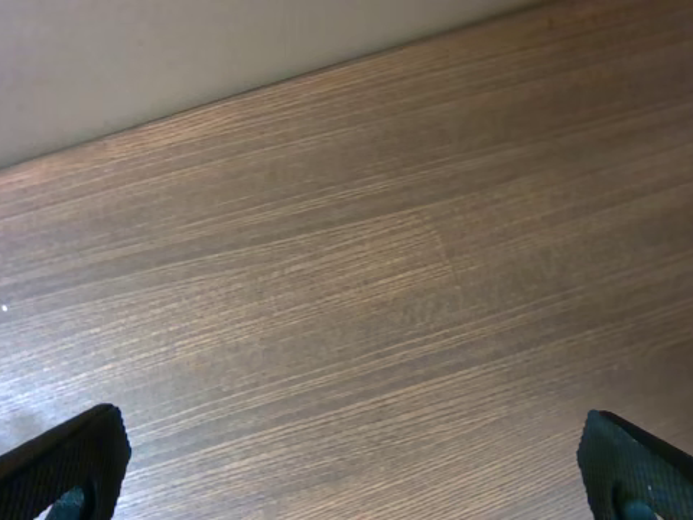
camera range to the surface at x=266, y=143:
14.0 inches
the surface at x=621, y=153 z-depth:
14.0 inches
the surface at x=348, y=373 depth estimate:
12.1 inches
